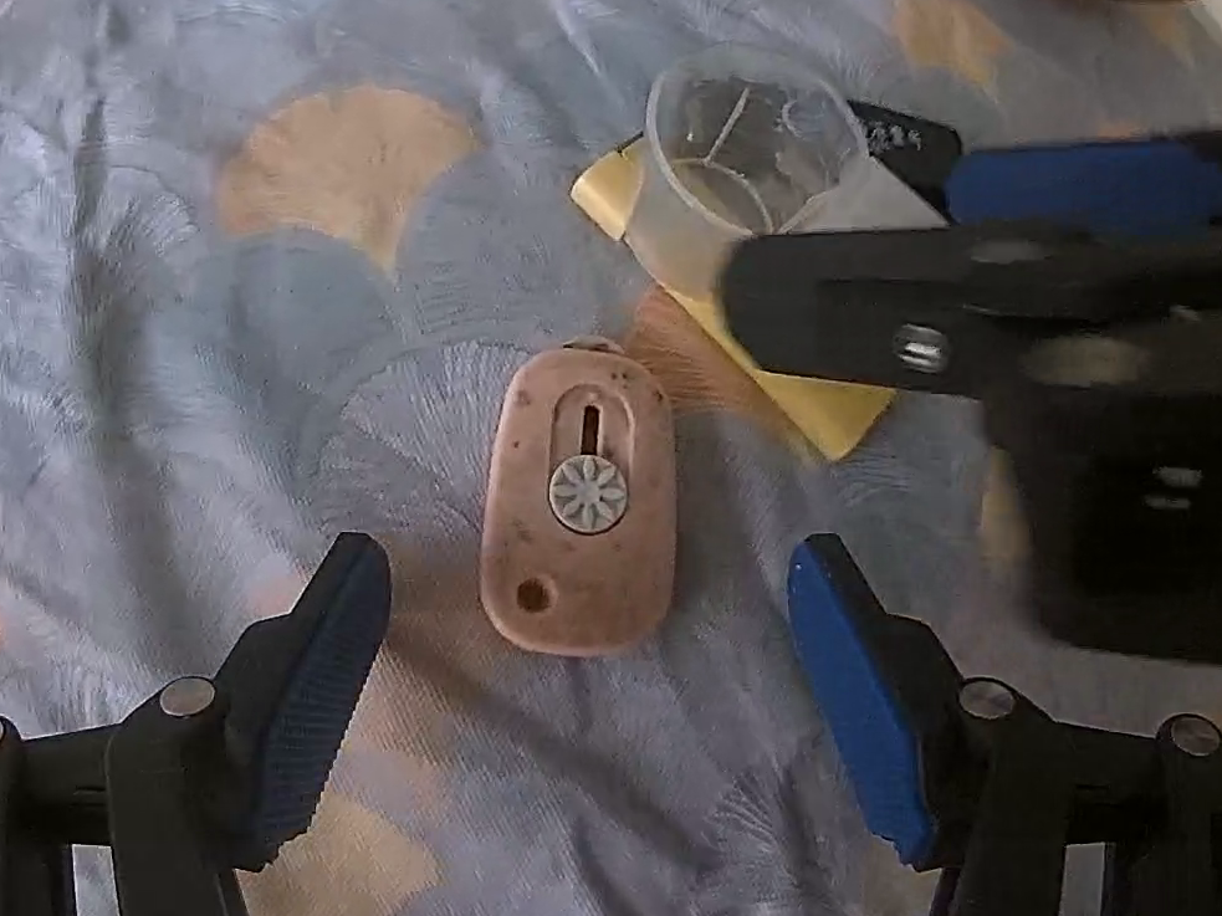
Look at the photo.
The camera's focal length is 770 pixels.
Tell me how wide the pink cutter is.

1.3 in

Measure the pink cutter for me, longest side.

2.3 in

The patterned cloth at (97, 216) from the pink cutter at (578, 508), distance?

4.5 in

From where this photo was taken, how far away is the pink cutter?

5.1 in

